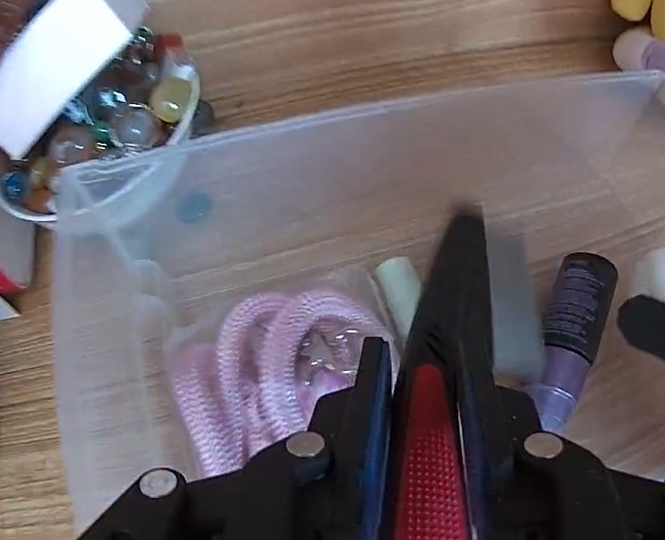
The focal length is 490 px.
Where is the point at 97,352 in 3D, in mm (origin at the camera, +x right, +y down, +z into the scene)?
(-75, 26, 139)

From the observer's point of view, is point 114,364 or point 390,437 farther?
point 114,364

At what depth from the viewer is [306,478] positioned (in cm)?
7.9

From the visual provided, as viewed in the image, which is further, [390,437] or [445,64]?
[445,64]

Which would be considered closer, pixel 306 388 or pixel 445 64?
pixel 306 388

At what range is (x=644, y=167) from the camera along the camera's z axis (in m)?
0.205

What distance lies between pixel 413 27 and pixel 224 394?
231 mm

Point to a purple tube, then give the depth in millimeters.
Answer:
(573, 321), 167 millimeters

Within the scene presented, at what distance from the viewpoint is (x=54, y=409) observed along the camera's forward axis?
0.610 feet

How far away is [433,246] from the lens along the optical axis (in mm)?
218

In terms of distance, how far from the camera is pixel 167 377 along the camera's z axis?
16.9cm

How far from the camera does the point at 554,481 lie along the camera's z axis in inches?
2.67

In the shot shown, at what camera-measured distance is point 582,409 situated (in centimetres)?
17.7

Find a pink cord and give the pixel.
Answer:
(261, 353)

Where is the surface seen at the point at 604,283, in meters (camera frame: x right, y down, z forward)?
(0.107, 0.007, 0.171)

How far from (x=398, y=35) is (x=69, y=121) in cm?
19.4

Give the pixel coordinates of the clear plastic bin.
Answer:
(348, 163)

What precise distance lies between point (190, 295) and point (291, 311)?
2.45 inches

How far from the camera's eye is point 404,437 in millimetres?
100

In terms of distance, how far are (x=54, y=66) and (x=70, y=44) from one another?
0.035 feet

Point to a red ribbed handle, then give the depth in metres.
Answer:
(431, 519), 0.083 metres
